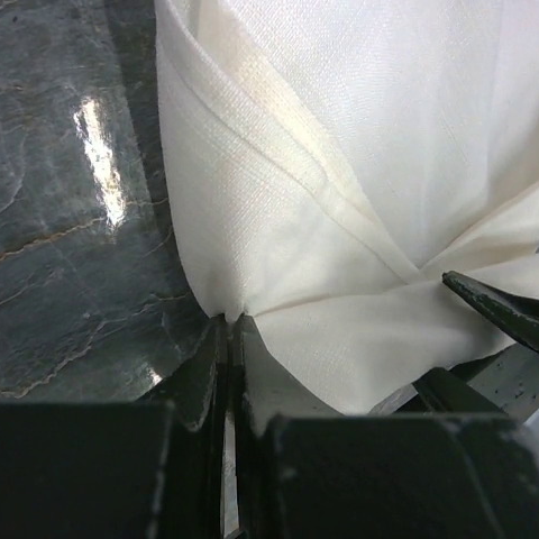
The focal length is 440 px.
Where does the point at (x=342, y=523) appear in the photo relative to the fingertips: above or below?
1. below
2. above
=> 1. below
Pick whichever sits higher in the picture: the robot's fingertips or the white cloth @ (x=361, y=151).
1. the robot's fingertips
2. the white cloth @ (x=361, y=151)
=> 2. the white cloth @ (x=361, y=151)
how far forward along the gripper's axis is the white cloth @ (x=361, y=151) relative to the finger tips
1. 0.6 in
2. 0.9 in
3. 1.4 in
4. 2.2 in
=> 4. 2.2 in
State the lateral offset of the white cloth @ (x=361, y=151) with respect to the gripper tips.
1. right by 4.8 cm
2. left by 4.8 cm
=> 1. right by 4.8 cm
